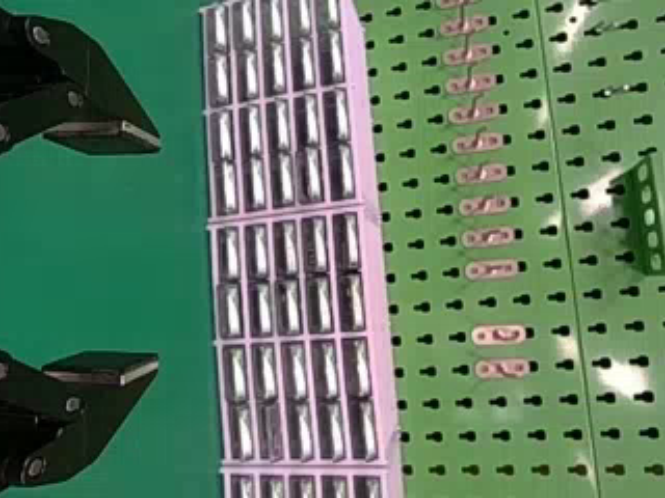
From the viewpoint of this photo, the spot at pixel (138, 200) is 508 millimeters away.
Of the spot at pixel (202, 268) and the spot at pixel (123, 30), the one with the larger depth is the spot at pixel (202, 268).
Comparing the spot at pixel (300, 374) and the spot at pixel (545, 36), the smaller distance from the camera belongs to the spot at pixel (300, 374).
